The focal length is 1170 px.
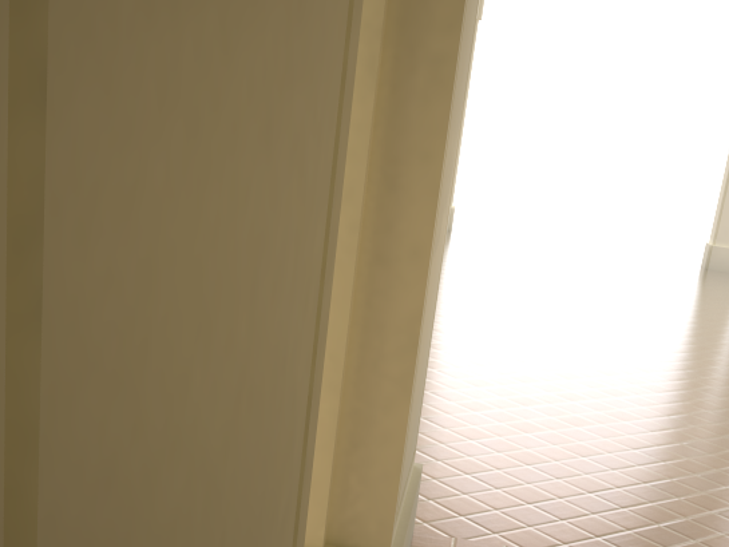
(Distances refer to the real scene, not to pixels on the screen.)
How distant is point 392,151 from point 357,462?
52.7 inches

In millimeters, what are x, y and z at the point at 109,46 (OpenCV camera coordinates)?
(-151, -131, 745)

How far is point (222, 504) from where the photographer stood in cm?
124

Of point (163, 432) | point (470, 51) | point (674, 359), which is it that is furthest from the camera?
point (674, 359)

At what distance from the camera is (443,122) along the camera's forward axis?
4.95m

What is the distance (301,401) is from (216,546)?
527 mm

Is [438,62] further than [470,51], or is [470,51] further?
[470,51]

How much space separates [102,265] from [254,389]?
0.60 m

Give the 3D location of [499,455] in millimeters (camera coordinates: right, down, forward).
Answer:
(983, 1306, 8452)

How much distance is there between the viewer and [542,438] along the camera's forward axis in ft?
29.7

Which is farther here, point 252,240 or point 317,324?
point 317,324

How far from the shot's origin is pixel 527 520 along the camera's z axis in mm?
7137

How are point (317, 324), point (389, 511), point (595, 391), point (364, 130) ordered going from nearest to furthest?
1. point (317, 324)
2. point (364, 130)
3. point (389, 511)
4. point (595, 391)

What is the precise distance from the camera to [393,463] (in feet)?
17.0

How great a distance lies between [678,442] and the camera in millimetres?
9423

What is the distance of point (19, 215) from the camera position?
2.18ft

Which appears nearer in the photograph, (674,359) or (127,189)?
(127,189)

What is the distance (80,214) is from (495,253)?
19.0 metres

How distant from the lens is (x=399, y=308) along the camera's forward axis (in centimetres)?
507

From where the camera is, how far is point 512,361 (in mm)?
11649

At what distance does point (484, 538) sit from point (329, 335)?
2312mm

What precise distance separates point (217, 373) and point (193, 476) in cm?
11

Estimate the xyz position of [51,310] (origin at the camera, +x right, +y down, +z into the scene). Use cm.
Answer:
(-18, 2, 69)
